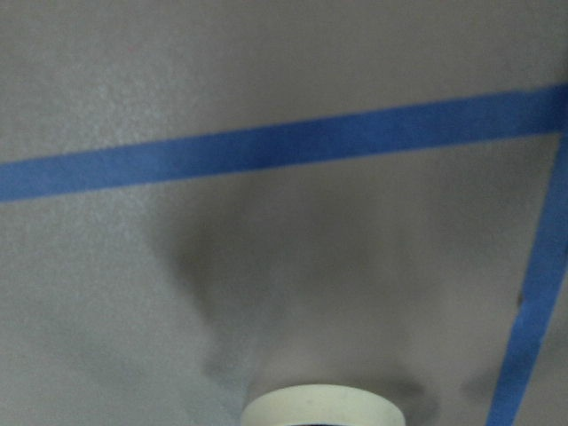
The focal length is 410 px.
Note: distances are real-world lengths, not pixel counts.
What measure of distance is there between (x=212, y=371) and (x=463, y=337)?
3.55 inches

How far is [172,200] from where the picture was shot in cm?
10.7

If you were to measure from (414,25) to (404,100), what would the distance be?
0.050 feet

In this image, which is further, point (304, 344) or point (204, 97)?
point (304, 344)

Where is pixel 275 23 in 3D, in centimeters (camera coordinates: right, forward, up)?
(-0.2, 7.9, 3.7)

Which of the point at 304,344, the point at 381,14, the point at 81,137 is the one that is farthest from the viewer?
the point at 304,344

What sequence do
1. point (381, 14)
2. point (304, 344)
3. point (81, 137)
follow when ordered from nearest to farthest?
1. point (381, 14)
2. point (81, 137)
3. point (304, 344)

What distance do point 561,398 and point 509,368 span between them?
0.030 metres

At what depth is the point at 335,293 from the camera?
0.126 metres

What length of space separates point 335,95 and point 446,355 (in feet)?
0.336

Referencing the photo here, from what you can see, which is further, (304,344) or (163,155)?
(304,344)

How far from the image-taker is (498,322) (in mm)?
131

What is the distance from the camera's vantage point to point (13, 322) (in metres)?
0.143

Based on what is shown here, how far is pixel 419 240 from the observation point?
0.111m

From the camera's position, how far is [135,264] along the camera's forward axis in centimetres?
12.2

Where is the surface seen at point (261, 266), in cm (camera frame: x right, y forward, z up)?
(-0.7, 12.0, -1.5)

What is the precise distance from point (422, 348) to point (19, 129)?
0.443 ft

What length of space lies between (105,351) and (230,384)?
4.8cm

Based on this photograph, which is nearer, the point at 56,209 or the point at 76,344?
the point at 56,209

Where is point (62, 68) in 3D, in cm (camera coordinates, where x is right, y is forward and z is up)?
(-4.7, 8.8, 3.1)

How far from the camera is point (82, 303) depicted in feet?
0.439

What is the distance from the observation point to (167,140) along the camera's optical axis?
0.097 metres

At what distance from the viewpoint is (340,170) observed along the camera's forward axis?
0.325ft
